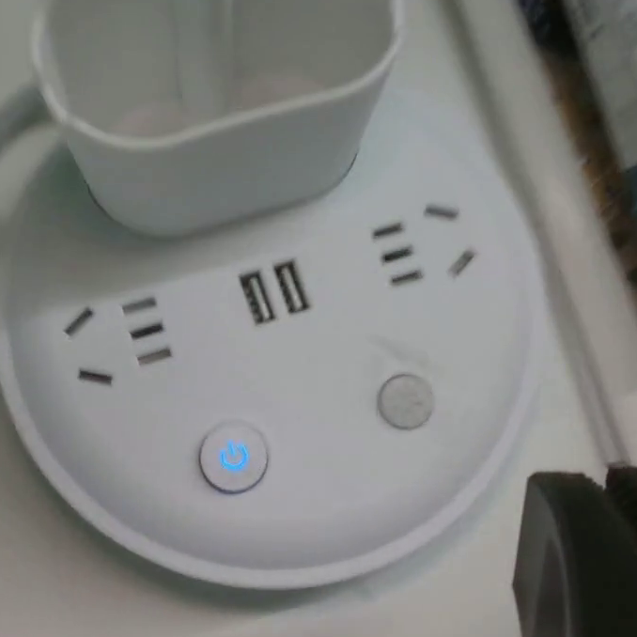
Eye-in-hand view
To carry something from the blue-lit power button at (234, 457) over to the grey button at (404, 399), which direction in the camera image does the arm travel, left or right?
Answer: right
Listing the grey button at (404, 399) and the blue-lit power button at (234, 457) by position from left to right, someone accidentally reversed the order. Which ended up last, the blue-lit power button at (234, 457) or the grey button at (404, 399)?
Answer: the blue-lit power button
